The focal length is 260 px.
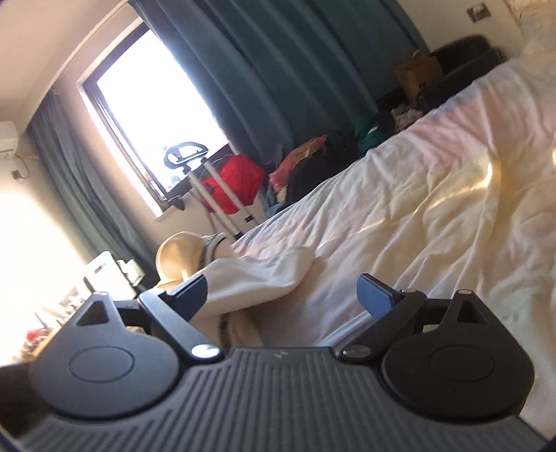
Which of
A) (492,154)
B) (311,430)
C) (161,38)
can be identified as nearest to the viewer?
(311,430)

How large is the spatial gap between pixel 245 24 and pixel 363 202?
1.579 meters

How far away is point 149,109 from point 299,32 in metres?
1.249

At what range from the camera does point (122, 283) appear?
4.578 feet

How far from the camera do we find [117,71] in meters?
1.589

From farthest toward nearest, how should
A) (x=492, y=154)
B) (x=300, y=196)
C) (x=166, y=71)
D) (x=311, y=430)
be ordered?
(x=166, y=71) > (x=300, y=196) > (x=492, y=154) > (x=311, y=430)

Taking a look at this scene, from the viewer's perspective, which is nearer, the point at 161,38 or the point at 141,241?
the point at 161,38

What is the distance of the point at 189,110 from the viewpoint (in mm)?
1717

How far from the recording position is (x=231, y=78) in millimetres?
1459

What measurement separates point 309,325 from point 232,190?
117.2 cm

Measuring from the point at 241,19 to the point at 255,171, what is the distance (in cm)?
108.2

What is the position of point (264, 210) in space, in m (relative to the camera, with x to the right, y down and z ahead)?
(-0.112, -0.040, 1.592)

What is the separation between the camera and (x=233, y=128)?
1550 millimetres

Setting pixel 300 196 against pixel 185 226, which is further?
pixel 185 226

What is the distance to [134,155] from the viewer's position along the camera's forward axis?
1804 mm

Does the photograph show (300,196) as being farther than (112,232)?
No

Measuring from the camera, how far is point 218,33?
1352 millimetres

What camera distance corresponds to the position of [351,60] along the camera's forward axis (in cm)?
144.8

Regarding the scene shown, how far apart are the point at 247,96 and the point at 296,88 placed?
0.314 m

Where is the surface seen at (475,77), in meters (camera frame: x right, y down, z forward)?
(0.908, -0.657, 0.830)

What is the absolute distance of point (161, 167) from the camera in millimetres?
1872

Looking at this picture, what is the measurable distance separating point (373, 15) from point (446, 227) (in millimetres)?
1829

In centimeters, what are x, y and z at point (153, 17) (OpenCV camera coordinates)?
(-94.6, -145.1, 129.3)
